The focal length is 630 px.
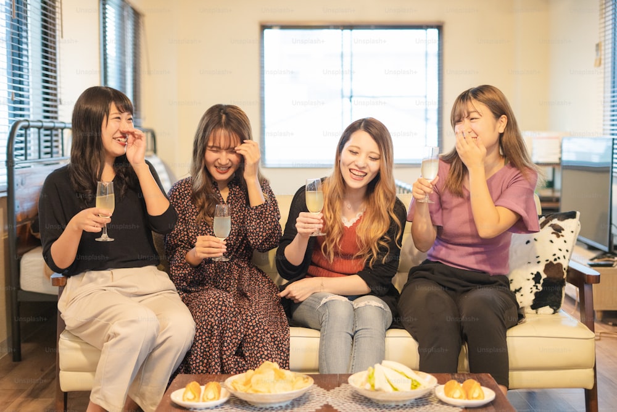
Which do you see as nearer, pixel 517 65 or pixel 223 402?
pixel 223 402

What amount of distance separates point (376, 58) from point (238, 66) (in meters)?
1.49

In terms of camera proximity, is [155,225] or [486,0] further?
[486,0]

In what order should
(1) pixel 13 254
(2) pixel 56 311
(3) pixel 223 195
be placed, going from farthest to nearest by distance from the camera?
(2) pixel 56 311
(1) pixel 13 254
(3) pixel 223 195

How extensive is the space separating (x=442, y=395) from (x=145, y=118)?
5.43 metres

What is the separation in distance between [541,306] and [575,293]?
1.89 m

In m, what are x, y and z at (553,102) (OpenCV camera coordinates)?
(2.52, -1.07, 6.47)

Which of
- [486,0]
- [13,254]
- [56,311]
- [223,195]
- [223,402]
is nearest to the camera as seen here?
[223,402]

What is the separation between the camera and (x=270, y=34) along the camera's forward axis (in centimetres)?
677

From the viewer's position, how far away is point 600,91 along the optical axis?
5.32 metres

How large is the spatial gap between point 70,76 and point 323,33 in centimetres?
317

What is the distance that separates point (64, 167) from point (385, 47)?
5.01 meters

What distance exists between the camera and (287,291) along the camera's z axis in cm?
232

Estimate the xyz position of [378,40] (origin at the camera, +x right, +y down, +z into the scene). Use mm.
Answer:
(754, -1780, 6773)

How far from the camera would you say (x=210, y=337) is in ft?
7.04

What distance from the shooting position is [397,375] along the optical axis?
5.23 feet

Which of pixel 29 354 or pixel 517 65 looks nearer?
pixel 29 354

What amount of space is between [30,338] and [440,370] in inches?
92.6

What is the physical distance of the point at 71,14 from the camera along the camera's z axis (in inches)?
174

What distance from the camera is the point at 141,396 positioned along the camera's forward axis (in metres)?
2.08

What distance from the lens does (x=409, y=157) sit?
691cm

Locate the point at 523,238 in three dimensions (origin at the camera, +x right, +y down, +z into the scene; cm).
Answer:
(87, 13, 253)

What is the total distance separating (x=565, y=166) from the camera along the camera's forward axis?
191 inches
